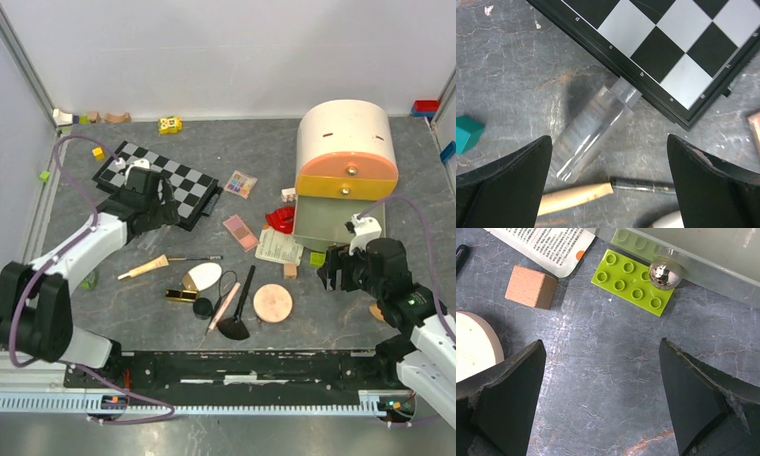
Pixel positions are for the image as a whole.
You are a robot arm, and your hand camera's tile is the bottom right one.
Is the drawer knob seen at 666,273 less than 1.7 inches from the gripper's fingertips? No.
